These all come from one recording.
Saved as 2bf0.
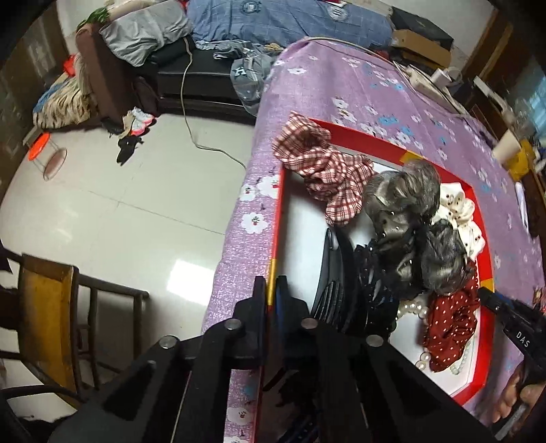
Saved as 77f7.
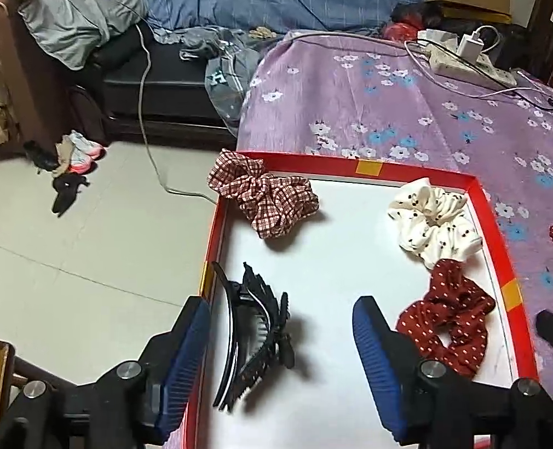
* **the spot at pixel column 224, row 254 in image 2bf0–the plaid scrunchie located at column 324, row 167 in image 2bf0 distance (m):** 0.092
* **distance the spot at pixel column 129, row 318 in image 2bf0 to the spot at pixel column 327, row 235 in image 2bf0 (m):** 0.992
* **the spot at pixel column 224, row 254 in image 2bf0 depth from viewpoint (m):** 0.150
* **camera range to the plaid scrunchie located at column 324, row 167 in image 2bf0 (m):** 0.123
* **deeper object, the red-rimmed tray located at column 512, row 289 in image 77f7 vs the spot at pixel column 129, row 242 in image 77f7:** spot at pixel column 129, row 242 in image 77f7
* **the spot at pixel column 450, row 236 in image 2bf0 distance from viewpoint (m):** 0.091
